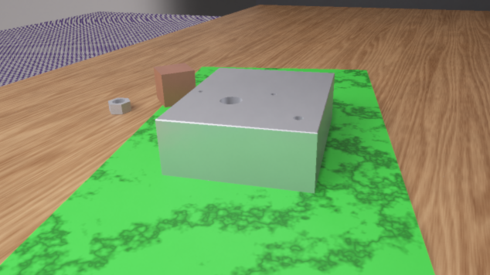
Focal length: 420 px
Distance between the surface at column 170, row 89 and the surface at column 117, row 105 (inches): 2.7
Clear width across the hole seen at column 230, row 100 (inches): 0.8
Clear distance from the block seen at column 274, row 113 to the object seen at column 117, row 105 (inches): 4.6
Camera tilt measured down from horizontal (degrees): 24
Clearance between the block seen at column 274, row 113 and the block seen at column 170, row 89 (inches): 1.8
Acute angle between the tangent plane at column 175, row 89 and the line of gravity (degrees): 0
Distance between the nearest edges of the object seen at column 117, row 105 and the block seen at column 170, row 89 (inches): 1.6
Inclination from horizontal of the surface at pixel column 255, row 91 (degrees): 0
